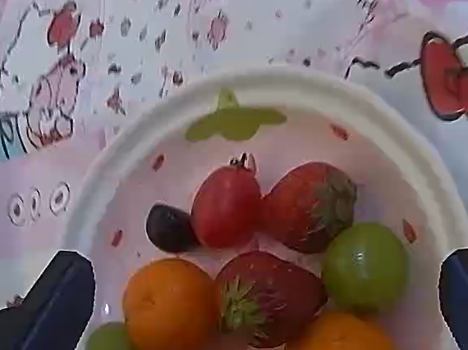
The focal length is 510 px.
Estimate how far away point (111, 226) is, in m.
0.242
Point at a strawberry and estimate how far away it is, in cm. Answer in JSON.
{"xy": [266, 298], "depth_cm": 15.4}
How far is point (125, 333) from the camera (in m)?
0.203
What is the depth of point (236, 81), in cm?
22.1
